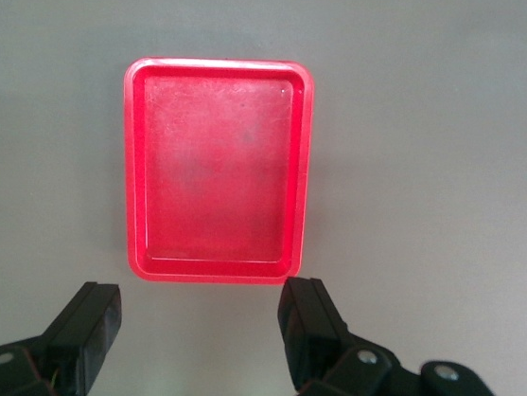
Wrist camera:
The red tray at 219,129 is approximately 263 millimetres in width.
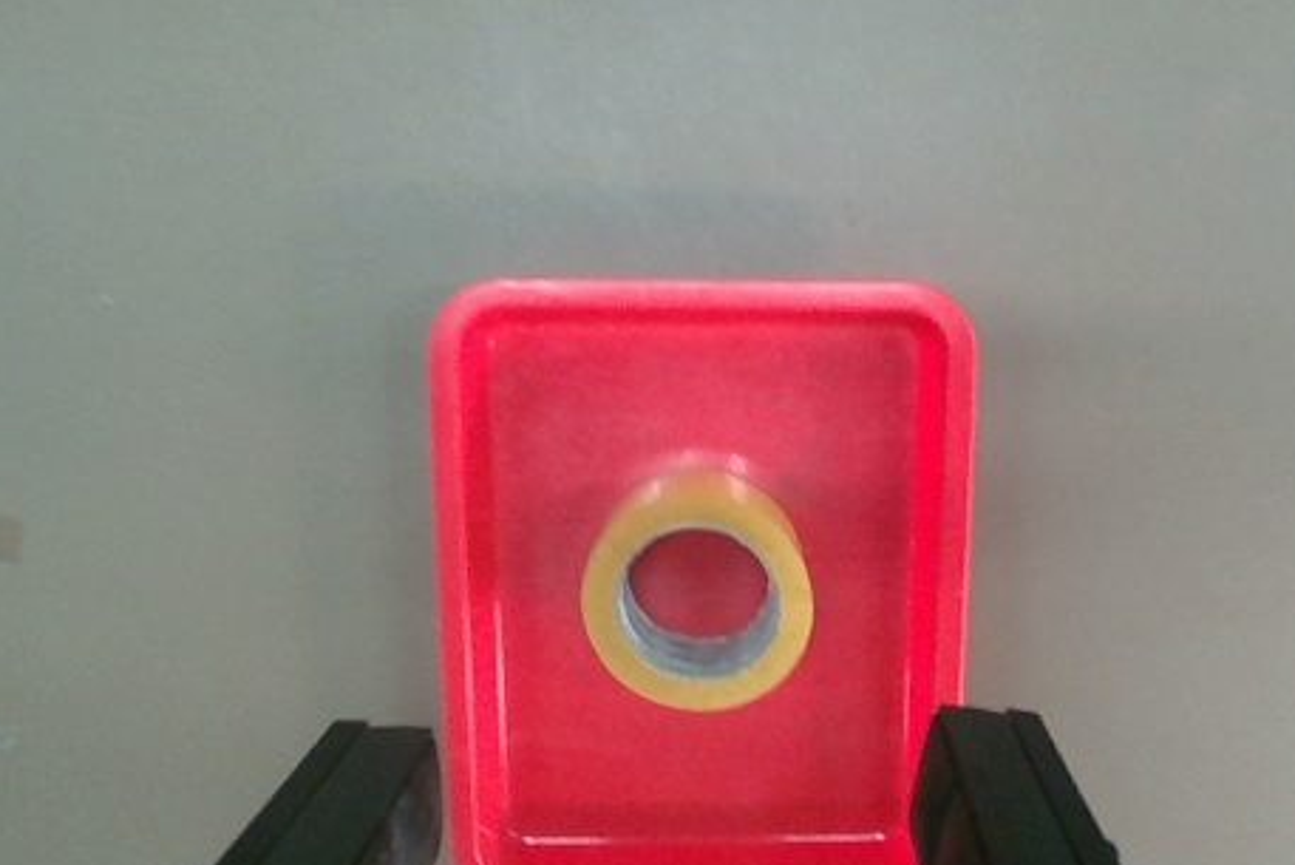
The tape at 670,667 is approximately 111 millimetres in width.
